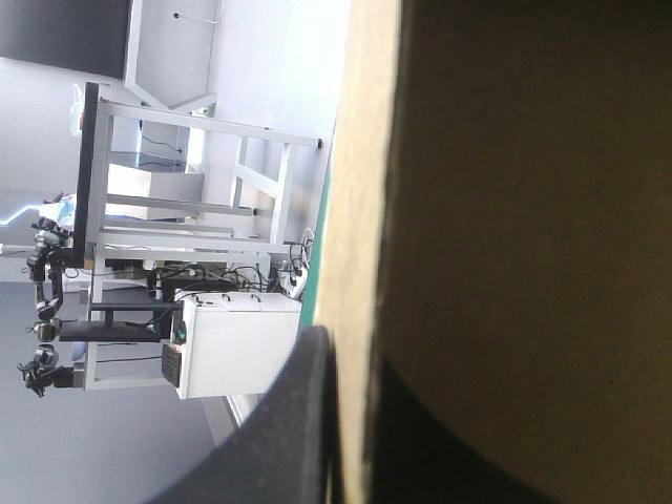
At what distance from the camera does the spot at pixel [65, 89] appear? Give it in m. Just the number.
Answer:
3.394
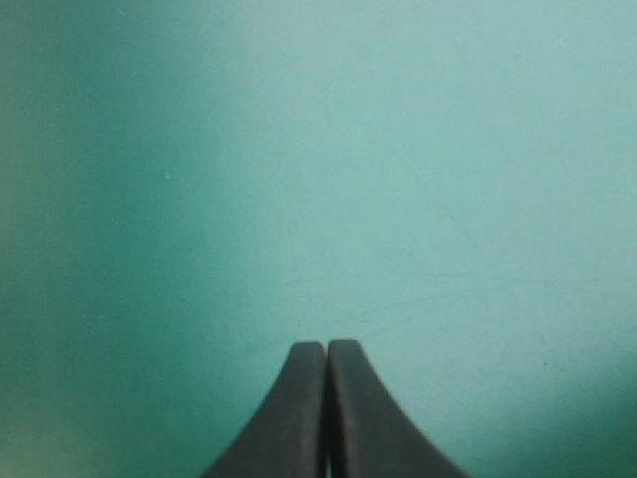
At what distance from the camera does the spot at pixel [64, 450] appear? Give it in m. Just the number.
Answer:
0.294
